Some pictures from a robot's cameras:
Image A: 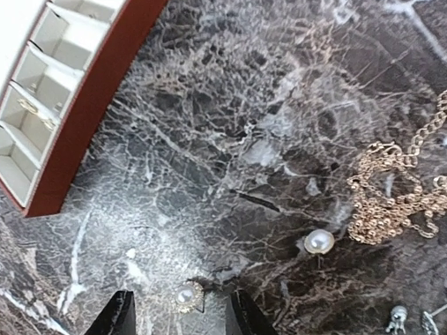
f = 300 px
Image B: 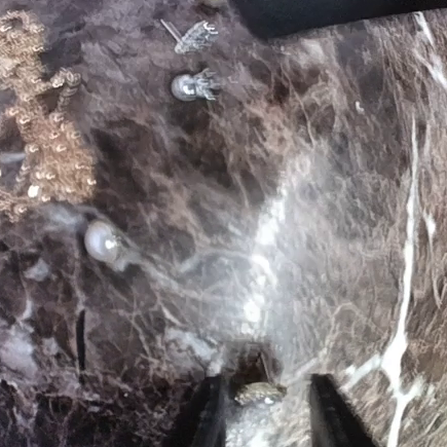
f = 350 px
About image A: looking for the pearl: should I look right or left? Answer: right
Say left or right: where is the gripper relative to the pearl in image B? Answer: right
